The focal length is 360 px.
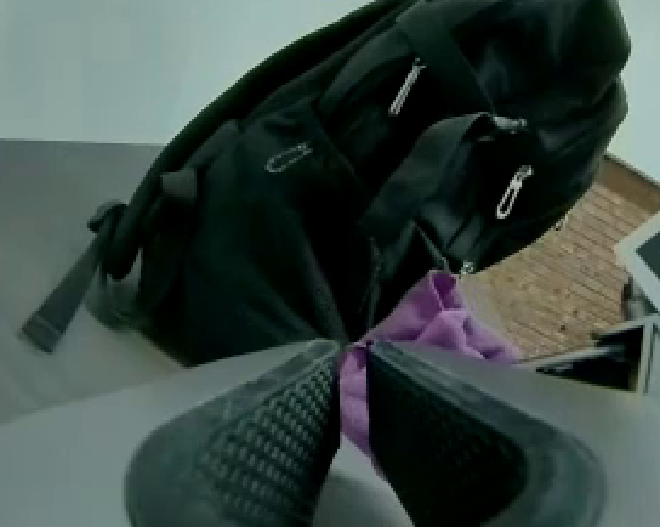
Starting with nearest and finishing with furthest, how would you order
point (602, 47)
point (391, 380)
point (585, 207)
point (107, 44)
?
point (391, 380) < point (602, 47) < point (107, 44) < point (585, 207)

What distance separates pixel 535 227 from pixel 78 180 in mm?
513

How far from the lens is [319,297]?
0.26 metres

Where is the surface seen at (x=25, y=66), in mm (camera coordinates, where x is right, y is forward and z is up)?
(-397, 350, 222)

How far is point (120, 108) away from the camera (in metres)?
0.55

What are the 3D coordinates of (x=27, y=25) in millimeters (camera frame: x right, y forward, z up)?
(-379, 315, 260)

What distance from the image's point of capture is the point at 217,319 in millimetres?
270

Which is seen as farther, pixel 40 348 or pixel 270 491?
pixel 40 348

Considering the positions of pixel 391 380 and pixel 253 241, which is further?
pixel 253 241

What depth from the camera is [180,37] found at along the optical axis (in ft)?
1.86

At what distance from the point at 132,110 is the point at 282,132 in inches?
19.44

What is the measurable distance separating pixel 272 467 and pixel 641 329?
0.420 feet

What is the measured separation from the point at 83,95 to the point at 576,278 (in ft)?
7.14

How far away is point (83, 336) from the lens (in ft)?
0.82

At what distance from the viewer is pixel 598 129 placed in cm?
23.5

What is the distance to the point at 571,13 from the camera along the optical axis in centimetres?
17.9

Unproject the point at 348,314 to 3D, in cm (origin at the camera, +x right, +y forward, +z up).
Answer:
(1.3, 27.1, -3.7)

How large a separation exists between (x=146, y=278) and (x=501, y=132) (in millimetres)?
286

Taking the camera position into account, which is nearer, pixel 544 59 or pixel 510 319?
pixel 544 59

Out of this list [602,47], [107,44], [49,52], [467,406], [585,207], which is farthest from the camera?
[585,207]

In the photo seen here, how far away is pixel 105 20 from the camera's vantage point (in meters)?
0.41

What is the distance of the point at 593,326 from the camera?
1.83m

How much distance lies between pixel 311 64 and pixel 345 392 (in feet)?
0.78
